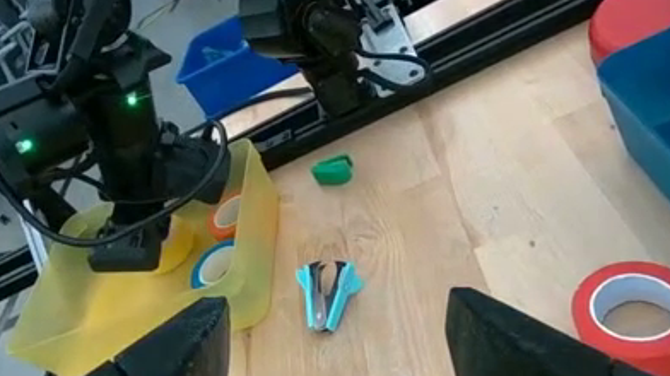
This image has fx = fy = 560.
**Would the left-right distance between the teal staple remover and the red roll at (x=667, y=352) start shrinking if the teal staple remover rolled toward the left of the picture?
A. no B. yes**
A

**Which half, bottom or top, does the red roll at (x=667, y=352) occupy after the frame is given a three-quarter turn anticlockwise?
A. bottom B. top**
A

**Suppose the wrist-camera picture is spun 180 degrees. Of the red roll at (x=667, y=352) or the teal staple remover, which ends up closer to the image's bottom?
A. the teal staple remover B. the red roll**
A

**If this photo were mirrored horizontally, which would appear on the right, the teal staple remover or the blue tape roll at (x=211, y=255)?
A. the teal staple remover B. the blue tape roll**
B

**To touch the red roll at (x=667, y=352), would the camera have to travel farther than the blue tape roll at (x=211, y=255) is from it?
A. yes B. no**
B

